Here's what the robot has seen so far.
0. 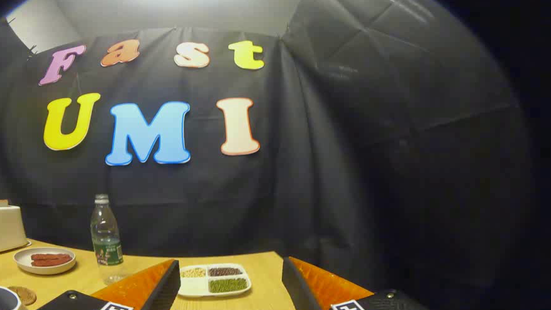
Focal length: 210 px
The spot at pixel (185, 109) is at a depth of 79.4 centimetres.
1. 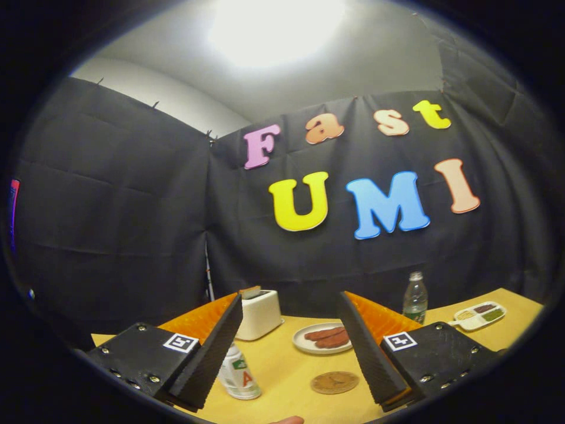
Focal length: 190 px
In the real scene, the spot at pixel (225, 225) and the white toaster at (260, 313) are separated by 64.8 centimetres, point to point.
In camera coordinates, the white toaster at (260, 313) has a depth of 49.8 centimetres.
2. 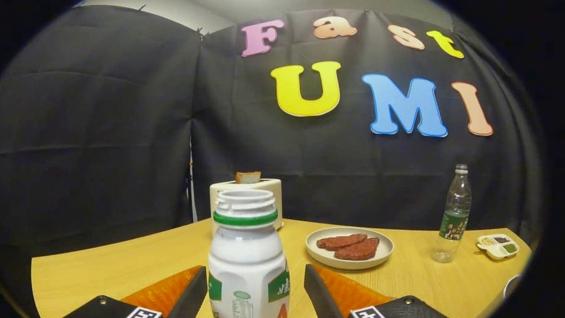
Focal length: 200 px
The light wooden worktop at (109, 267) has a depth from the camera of 18.2 centimetres.
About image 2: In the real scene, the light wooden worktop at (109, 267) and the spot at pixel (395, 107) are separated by 97.3 centimetres, point to point.
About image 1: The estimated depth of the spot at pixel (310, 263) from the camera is 81.2 centimetres.
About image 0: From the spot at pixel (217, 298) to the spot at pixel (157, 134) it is 69.6 centimetres.
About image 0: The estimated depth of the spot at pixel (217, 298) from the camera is 27.2 centimetres.
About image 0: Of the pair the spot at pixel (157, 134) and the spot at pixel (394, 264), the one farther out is the spot at pixel (157, 134).
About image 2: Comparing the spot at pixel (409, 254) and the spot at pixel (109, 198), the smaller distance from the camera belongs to the spot at pixel (409, 254).
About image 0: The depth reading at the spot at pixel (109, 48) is 70.1 centimetres.
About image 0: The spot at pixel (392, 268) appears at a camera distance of 51.5 centimetres.
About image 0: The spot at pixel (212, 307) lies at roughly 24.0 centimetres from the camera.
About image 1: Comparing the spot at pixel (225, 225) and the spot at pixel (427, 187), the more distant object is the spot at pixel (225, 225).
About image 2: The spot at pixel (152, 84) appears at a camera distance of 70.0 centimetres.
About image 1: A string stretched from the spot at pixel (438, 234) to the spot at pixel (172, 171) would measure 136.5 centimetres.
